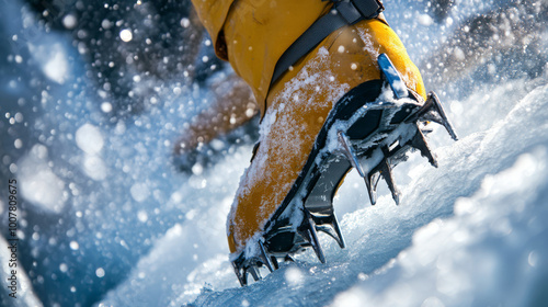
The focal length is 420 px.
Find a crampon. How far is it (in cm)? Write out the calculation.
Location: (342, 150)
Opposite edges: (241, 284), (412, 93)
Size in the image = sqrt((412 - 241)^2 + (284 - 93)^2) = 256 px
True size: about 25.0 cm
Distance = focal length * true size / size in the image = 420 * 25.0 / 256 = 41.0 cm
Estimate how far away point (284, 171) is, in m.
0.427
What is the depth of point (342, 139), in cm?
37.8
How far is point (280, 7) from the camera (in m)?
0.427
